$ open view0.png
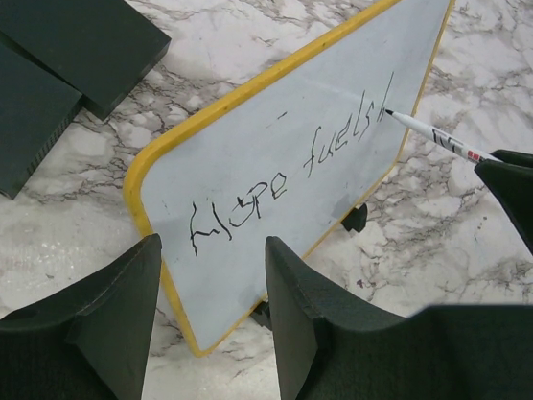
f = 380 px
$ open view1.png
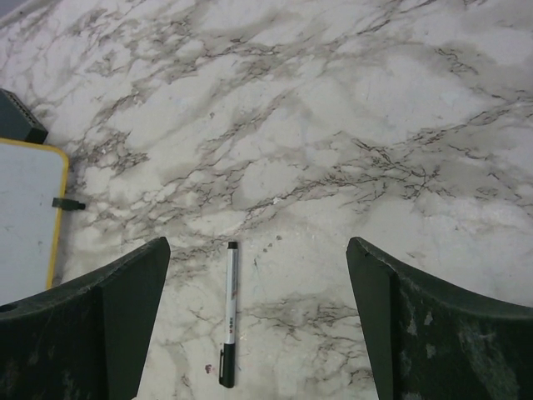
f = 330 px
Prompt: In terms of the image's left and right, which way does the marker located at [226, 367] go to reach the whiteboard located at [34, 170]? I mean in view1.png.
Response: Left.

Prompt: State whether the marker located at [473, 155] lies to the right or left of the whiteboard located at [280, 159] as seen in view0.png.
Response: Right.

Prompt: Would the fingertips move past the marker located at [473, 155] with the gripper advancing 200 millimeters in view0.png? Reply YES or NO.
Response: YES.

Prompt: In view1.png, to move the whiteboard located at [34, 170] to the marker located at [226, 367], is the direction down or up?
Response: Down.

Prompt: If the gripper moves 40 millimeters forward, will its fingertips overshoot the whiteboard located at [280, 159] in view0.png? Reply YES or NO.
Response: NO.

